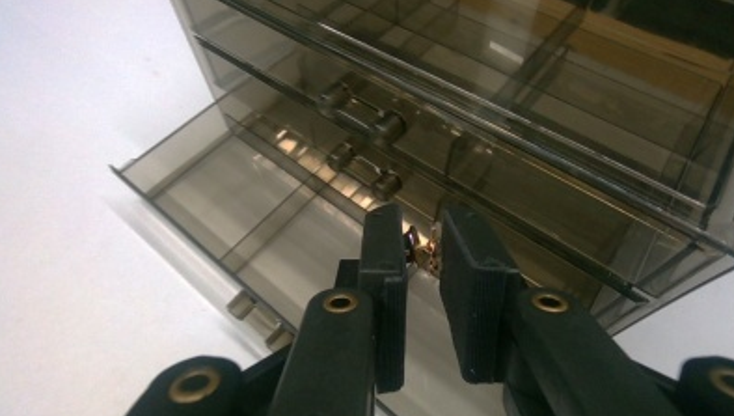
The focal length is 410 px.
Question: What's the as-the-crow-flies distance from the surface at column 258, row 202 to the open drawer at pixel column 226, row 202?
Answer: 18 mm

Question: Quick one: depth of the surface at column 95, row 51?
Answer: 310 mm

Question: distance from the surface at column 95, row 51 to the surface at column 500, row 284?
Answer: 356 mm

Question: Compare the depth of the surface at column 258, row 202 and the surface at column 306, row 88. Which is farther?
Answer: the surface at column 258, row 202

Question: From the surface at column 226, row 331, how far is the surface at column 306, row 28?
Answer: 138 mm

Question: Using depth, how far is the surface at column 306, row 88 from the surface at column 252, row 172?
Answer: 86 mm

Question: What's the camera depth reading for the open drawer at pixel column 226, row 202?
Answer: 229 mm

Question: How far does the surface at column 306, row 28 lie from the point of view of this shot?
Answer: 150 mm

